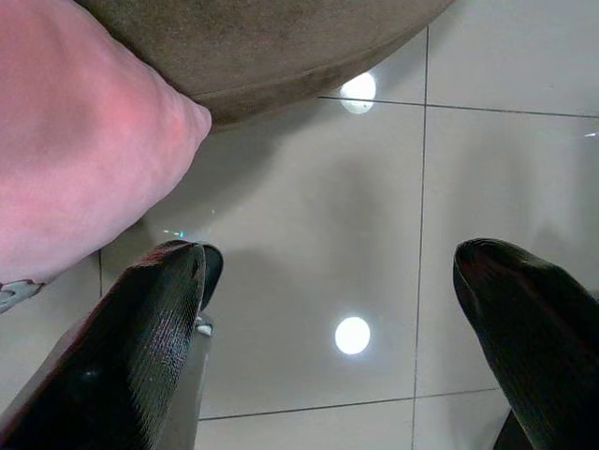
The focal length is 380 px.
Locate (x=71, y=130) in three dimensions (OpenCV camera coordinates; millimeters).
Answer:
(-114, -46, 188)

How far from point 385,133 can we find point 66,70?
0.574m

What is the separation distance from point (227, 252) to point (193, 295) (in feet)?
1.819

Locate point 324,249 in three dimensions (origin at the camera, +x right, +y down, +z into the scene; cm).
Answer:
(4.5, 4.9, 67.3)

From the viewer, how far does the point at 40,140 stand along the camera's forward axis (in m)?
0.173

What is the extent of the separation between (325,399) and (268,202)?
1.230 ft

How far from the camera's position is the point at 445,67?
704 millimetres

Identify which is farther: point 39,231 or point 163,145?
point 163,145

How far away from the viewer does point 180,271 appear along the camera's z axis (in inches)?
3.23

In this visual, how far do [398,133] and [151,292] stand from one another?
676 millimetres

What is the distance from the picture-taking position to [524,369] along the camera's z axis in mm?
74

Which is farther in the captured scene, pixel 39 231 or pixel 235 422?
pixel 235 422

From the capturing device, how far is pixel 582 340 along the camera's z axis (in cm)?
6.1

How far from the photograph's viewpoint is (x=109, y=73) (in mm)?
211

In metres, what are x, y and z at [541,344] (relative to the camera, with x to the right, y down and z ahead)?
(0.044, 0.022, 0.068)

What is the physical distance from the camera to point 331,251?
2.216 ft

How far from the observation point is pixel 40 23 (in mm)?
174

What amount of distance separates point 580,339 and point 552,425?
0.061ft

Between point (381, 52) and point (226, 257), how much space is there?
408 millimetres

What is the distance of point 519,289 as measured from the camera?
73 mm

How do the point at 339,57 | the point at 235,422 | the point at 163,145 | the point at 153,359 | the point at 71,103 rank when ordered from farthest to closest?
the point at 235,422, the point at 339,57, the point at 163,145, the point at 71,103, the point at 153,359

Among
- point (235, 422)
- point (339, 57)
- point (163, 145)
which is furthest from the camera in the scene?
point (235, 422)

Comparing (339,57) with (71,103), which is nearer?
(71,103)
